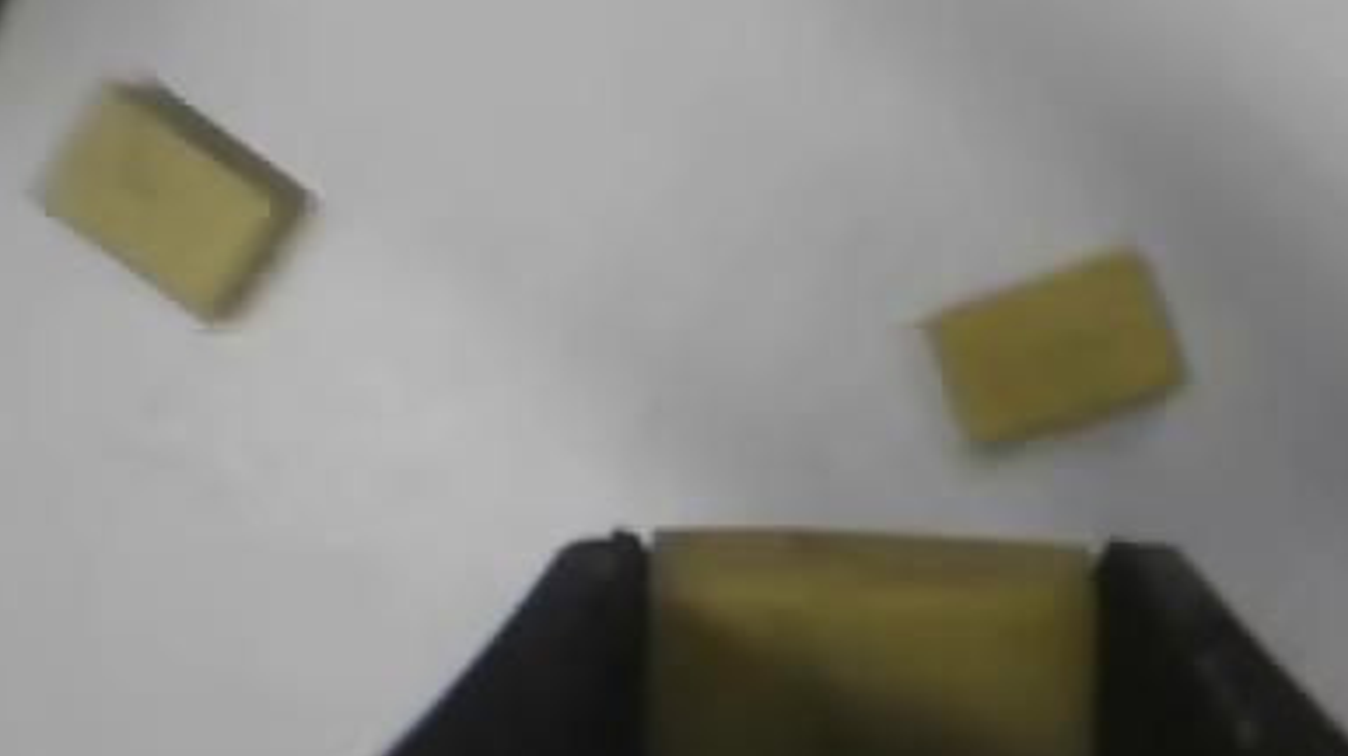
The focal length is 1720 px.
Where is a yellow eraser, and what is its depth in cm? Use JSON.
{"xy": [148, 176], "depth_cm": 25.0}
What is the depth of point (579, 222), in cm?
25.9
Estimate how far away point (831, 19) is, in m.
0.258
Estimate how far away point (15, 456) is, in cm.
26.1
